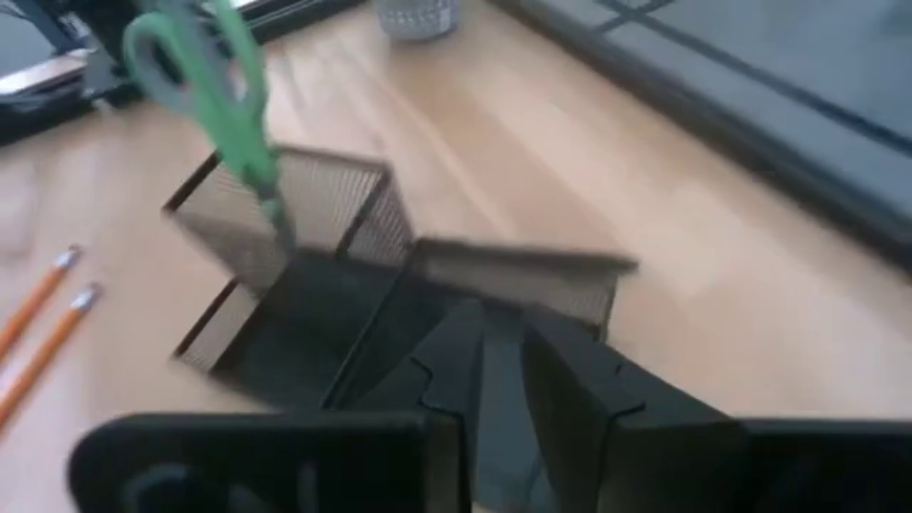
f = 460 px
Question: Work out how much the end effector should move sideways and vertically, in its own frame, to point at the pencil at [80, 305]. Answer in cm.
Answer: left 28.9 / down 9.8

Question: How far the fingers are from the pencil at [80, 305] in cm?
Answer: 36.8

